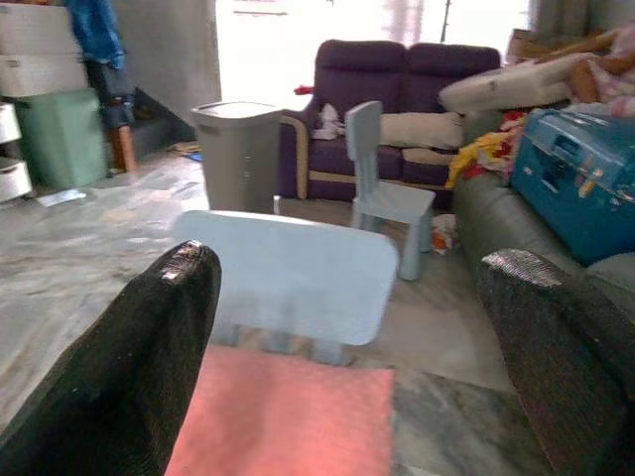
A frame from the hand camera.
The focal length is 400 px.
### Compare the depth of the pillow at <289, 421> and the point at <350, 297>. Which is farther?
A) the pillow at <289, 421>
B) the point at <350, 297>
B) the point at <350, 297>

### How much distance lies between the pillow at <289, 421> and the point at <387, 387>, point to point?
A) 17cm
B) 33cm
A) 17cm

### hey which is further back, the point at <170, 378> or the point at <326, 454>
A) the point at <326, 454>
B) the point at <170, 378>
A) the point at <326, 454>

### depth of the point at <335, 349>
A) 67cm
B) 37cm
A) 67cm

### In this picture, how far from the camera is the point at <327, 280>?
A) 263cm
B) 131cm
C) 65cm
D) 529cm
C) 65cm

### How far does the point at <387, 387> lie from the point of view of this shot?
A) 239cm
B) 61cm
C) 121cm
B) 61cm

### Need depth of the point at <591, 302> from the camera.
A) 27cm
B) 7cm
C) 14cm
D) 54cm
B) 7cm

